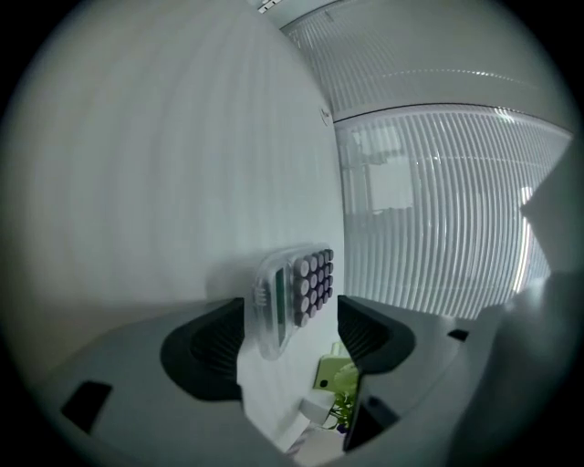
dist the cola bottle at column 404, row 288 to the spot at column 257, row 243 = cola bottle not found
